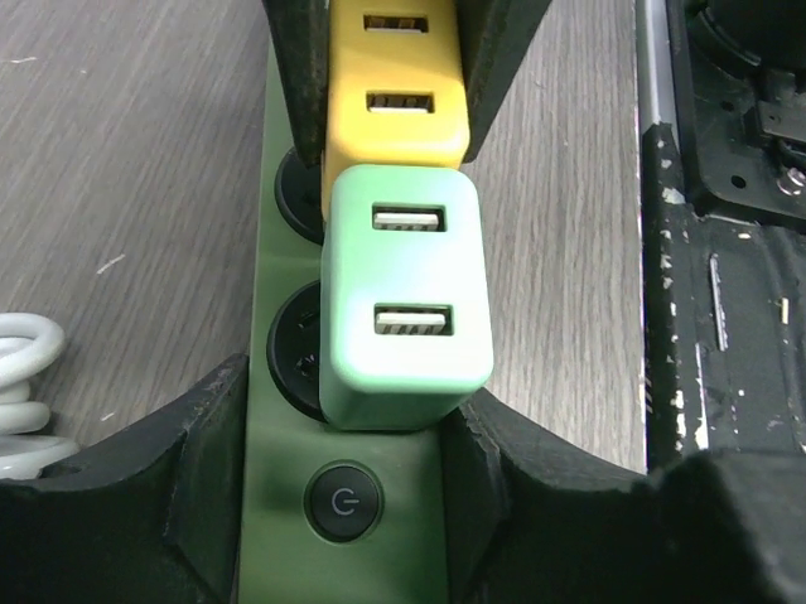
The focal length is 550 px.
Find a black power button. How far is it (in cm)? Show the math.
Location: (343, 494)
Edge pixels: (316, 529), (368, 476)
Span in pixels = sqrt((368 - 316)**2 + (529 - 476)**2) = 74 px
Physical span ~ 1.5 cm
Depth = focal length * physical span / span in pixels = 550 * 1.5 / 74 = 11.1 cm
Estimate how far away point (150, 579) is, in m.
0.074
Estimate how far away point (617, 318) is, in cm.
18.5
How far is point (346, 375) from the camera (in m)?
0.081
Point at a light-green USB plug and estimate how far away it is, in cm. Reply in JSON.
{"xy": [406, 343], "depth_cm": 8.2}
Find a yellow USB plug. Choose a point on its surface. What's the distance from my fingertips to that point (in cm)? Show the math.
Where the fingertips would meet: pixel (339, 372), depth ~ 14.9 cm
Yellow USB plug: pixel (395, 93), depth ~ 9.9 cm
Ahead = object depth - fingertip depth = 9.9 - 14.9 = -5.0 cm
Right of the fingertips ~ 1.1 cm
Down from the fingertips ~ -5.6 cm
Total distance = sqrt(ahead**2 + right**2 + down**2) = sqrt((-5.0)**2 + 1.1**2 + (-5.6)**2) = 7.6 cm
